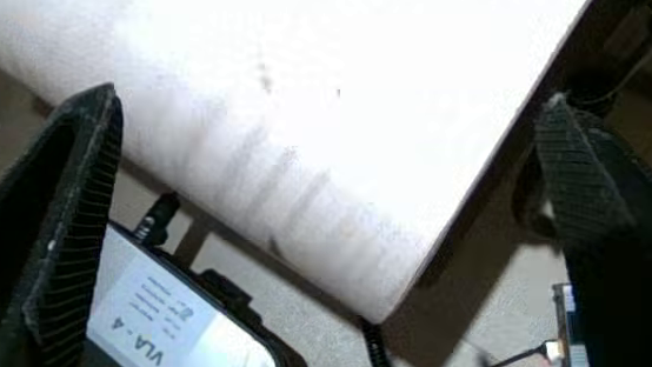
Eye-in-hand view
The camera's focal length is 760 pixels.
[request] Estimate, in the real 3D scene, the distance from the spot at [321, 259] to the spot at [465, 322].
[reply] Approximately 74.7 centimetres.
[request] Which is the far one, the spot at [365, 168] or the spot at [465, 322]?
[reply] The spot at [465, 322].
[request] the depth at the spot at [487, 152]?
[reply] Approximately 22.0 centimetres.
[request] Give me the depth of the spot at [384, 25].
[reply] Approximately 22.9 centimetres.
[request] does the camera sit more than 17 centimetres from the spot at [48, 78]
Answer yes or no.
[reply] Yes.
[request] Quick one: depth of the spot at [321, 259]?
[reply] Approximately 23.1 centimetres.
[request] What is the distance between the camera and the spot at [486, 88]?
[reply] Approximately 22.3 centimetres.
